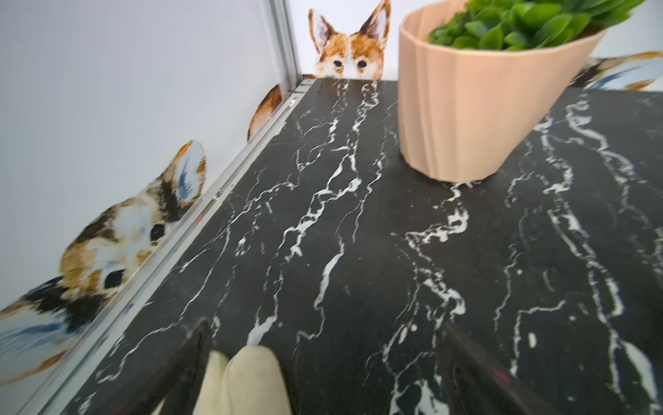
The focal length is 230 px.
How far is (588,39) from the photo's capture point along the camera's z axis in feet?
0.44

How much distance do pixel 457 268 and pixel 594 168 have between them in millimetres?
184

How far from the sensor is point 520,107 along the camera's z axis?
0.17 metres

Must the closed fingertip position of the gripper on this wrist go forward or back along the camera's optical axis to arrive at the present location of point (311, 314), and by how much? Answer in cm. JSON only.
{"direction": "forward", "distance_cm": 8.1}

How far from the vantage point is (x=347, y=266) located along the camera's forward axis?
7.74 inches

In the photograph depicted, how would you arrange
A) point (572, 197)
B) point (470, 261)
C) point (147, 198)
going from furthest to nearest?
point (147, 198)
point (572, 197)
point (470, 261)

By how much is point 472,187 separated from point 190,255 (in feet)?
0.93

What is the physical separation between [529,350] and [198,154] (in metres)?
0.40

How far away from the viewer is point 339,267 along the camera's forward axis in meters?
0.20

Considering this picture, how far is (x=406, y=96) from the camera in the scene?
0.646 ft

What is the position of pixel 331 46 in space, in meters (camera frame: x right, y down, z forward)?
(0.013, -0.266, 0.423)

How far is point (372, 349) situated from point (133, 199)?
11.81 inches

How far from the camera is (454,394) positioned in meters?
0.09

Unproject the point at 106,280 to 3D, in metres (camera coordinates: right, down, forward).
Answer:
(-0.243, 0.083, 0.259)

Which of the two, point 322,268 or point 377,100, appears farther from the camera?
point 377,100

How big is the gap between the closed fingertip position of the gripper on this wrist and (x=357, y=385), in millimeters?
80

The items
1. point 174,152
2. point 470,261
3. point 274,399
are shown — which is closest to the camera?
point 274,399

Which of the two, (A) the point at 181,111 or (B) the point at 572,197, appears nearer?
(B) the point at 572,197

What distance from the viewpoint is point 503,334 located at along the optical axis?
6.03 inches

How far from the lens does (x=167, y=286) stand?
8.13 inches

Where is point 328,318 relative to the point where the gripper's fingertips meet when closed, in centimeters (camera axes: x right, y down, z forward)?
(0.3, 3.1, 7.8)

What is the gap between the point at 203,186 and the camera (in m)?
0.35

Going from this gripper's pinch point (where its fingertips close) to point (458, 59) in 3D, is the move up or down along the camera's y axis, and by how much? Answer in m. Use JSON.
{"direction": "up", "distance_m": 0.135}

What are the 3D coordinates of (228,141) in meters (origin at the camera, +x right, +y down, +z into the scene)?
(-0.157, -0.092, 0.378)

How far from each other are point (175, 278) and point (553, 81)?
323 millimetres

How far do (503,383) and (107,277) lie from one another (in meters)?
0.35
